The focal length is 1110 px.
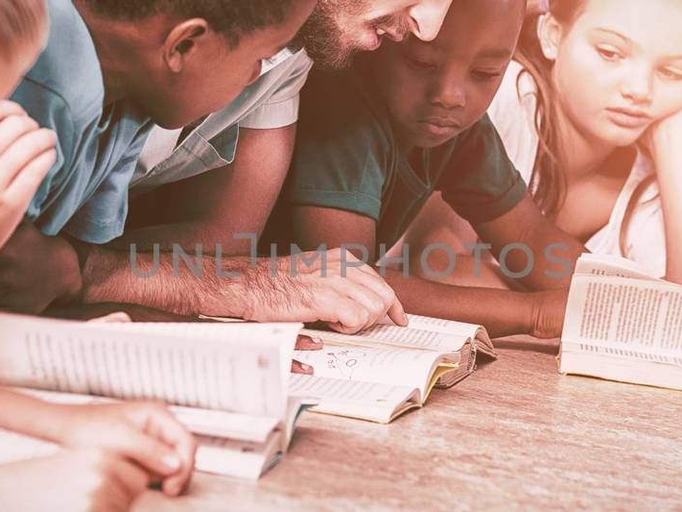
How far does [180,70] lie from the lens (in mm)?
1745

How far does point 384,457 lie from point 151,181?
81 cm

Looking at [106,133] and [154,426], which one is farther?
[106,133]

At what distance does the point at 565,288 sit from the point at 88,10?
1.58 meters

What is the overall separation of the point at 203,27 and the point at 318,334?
792mm

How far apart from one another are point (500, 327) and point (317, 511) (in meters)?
1.49

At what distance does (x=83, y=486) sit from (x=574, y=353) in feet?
4.99

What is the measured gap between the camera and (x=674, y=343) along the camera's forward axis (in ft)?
8.37

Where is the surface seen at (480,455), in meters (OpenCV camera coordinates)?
(0.21, 0.30, 1.66)

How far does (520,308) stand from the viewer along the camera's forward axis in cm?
276

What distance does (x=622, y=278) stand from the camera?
2.60m

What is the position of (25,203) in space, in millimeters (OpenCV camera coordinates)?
(-413, -69, 1451)

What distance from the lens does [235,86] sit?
186cm

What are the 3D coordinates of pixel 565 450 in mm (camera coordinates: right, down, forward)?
(358, 309, 1760)

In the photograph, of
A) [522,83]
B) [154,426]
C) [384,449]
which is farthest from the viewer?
[522,83]

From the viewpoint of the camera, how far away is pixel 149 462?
1.26 m

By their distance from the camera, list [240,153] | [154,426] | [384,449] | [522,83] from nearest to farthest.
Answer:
1. [154,426]
2. [384,449]
3. [240,153]
4. [522,83]

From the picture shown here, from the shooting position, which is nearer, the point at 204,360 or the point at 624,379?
the point at 204,360

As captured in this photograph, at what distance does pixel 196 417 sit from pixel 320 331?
90 cm

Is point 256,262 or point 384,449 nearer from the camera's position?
point 384,449

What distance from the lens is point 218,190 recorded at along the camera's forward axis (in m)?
2.29

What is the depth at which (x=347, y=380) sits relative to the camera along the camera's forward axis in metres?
1.98

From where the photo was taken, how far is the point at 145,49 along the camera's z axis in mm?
1681
